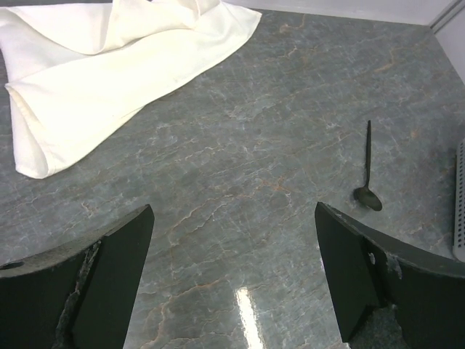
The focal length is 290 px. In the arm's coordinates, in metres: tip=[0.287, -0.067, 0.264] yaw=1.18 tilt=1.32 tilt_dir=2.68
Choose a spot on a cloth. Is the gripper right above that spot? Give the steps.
Cloth: pixel (86, 65)
Spot straight below the gripper: (184, 269)
Offset right in the picture ≈ -0.171 m
Offset up in the picture ≈ 0.287 m
Picture right, in the arm's axes = (cos(yaw), sin(yaw)) = (cos(1.18), sin(1.18)) = (0.381, 0.925)
Picture up, in the arm's axes = (-sin(yaw), cos(yaw)) = (-0.925, 0.381)
Move = offset right × picture right + offset up × picture up = -0.171 × (0.381, 0.925) + 0.287 × (-0.925, 0.381) = (-0.331, -0.049) m
Target = tip + move = (0.287, -0.067) + (-0.331, -0.049) = (-0.044, -0.116) m
Length of the move = √((-0.331)² + (-0.049)²) = 0.335 m
Lined up (within 0.02 m)? 0.335 ≥ 0.02, so no
